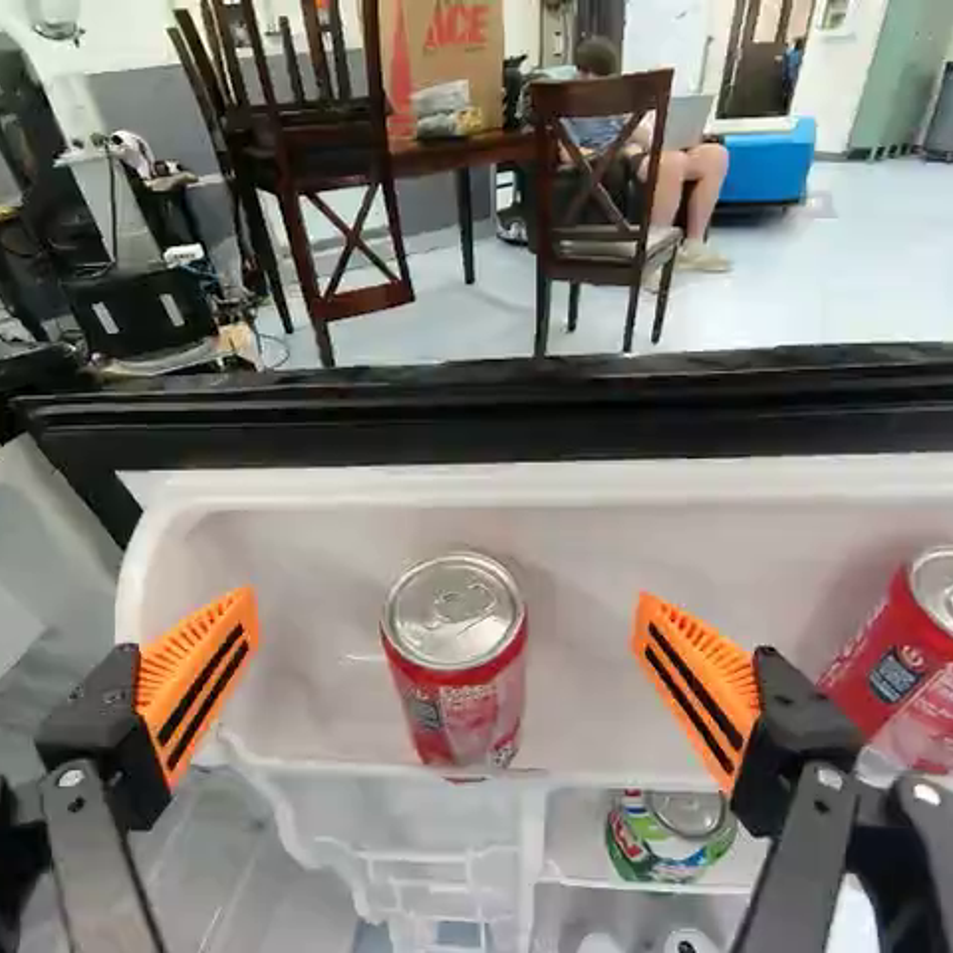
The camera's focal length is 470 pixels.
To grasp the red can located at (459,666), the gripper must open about 5.0 centimeters.
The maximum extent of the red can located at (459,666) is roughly 9.2 centimeters.
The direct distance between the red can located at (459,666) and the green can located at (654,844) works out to 22.0 centimeters.
